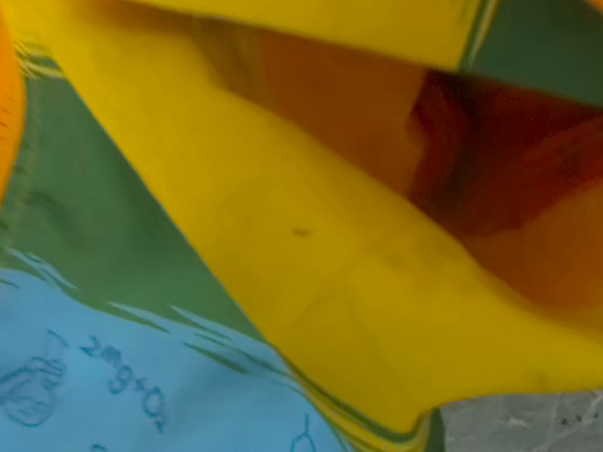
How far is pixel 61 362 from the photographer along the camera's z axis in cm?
15.3

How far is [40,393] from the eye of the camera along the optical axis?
0.503 ft

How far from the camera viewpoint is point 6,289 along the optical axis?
15.3 cm

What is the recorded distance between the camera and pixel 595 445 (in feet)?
0.57

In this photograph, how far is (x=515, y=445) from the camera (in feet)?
0.58

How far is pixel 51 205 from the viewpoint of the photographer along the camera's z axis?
14.9 centimetres

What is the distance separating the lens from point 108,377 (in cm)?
15.1

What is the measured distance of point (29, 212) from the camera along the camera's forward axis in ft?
0.49
